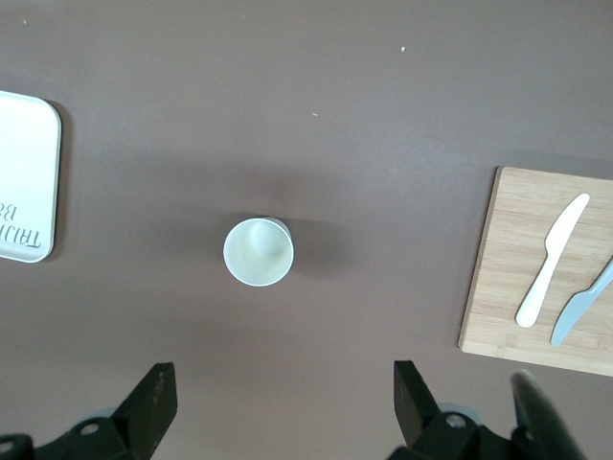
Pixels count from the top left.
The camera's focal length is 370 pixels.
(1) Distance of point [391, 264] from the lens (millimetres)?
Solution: approx. 477 mm
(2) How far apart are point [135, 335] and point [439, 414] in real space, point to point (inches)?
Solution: approx. 20.1 in
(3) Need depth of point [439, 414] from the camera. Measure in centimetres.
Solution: approx. 11.0 cm
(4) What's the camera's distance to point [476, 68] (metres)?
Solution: approx. 0.429 m
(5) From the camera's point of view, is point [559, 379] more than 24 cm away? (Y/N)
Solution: Y
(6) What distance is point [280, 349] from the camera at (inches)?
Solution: approx. 20.0 in
